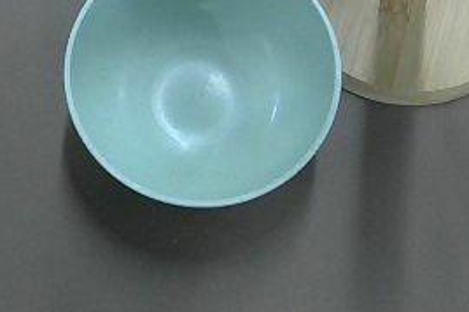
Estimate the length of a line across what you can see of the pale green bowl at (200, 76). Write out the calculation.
Physical size ≈ 13.5 cm
Opposite edges: (63, 75), (340, 75)
Size in pixels = 340 - 63 = 277 px
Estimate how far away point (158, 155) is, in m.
0.424
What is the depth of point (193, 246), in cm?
42.7
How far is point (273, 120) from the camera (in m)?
0.423
